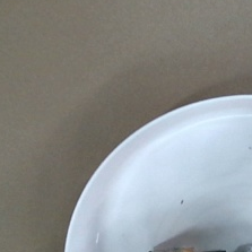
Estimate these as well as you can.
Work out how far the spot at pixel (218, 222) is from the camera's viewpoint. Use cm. 22.4 cm
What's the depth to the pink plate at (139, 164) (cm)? 22.4 cm
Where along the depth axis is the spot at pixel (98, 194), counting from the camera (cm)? 22.6 cm
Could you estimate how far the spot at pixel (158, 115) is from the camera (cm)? 22.5 cm
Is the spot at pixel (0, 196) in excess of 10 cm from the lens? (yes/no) yes
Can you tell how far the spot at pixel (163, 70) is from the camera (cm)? 22.0 cm
